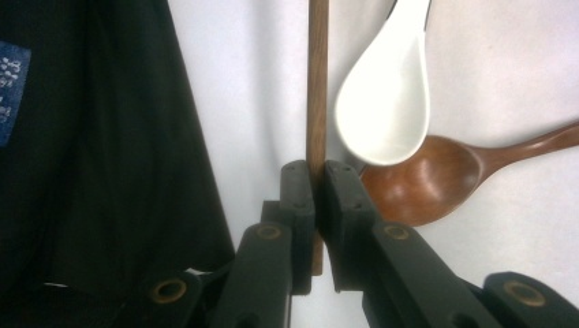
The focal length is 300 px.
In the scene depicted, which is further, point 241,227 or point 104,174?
point 104,174

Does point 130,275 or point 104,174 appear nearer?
point 104,174

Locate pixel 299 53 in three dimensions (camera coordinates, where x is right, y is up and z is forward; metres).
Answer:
(0.005, 0.054, 0.143)

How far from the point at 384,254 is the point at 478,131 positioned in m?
0.127

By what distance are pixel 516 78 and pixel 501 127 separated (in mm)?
27

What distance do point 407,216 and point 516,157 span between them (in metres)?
0.066

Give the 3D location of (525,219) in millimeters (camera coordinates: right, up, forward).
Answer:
(130, -30, 162)

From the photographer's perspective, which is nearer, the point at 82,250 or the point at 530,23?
the point at 530,23

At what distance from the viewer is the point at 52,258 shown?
18.4 centimetres

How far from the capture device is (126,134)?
171 millimetres

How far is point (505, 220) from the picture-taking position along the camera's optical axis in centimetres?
16.0

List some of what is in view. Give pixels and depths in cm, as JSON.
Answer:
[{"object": "white spoon", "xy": [389, 103], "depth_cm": 13.5}, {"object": "wooden spoon", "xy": [436, 178], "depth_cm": 13.3}, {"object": "chopstick", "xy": [317, 82], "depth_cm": 8.4}]

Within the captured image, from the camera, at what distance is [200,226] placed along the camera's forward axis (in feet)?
0.588

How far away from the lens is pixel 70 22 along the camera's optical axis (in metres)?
0.155

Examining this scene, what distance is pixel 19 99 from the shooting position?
15.1 cm

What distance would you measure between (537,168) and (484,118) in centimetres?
4.2

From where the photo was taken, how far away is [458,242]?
158 mm

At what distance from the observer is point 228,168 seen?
0.142m
